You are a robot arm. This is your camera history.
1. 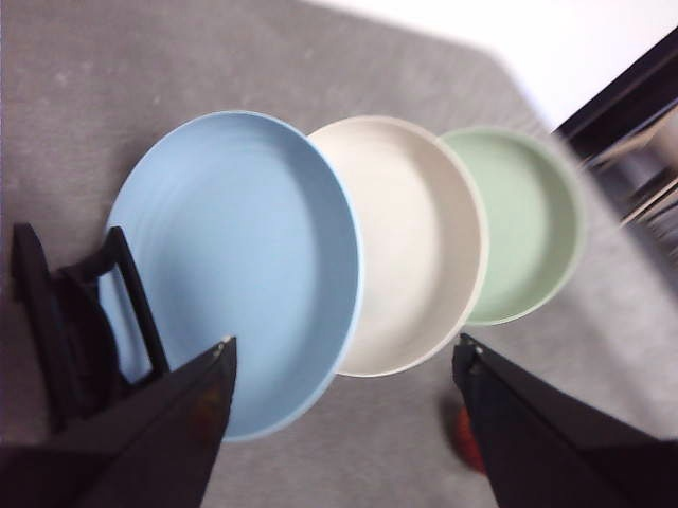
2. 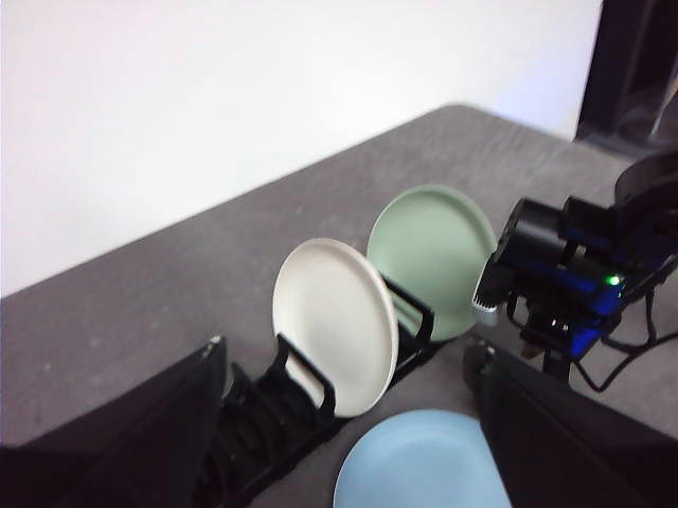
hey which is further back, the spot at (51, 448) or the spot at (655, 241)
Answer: spot at (655, 241)
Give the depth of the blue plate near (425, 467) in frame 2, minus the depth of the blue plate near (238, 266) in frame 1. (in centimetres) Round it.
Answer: 20
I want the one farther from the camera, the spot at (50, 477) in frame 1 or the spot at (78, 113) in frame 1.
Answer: spot at (78, 113) in frame 1
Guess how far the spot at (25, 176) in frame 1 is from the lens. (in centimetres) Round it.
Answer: 37
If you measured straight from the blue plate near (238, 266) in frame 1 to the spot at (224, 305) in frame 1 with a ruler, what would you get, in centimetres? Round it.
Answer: 3
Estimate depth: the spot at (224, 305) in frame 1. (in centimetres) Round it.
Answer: 32
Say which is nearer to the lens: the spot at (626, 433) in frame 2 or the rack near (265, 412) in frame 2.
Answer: spot at (626, 433) in frame 2
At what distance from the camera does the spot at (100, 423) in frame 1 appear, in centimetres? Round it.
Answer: 9
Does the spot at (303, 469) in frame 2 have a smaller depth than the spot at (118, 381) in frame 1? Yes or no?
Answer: no
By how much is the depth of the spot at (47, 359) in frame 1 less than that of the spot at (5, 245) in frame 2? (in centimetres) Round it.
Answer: 48
